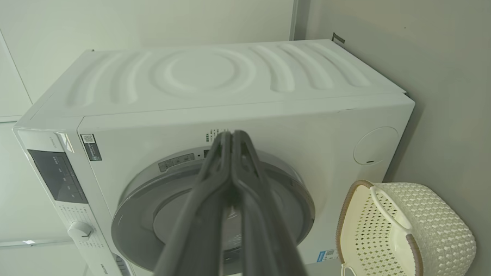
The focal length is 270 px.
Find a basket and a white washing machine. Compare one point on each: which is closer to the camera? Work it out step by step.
Basket: at (386, 262), depth ≈ 66.0 cm
White washing machine: at (118, 130), depth ≈ 49.2 cm
Comparison: 49.2 < 66.0
Closer to the camera: white washing machine
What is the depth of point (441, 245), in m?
0.439
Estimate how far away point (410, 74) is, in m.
0.602
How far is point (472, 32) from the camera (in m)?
0.449
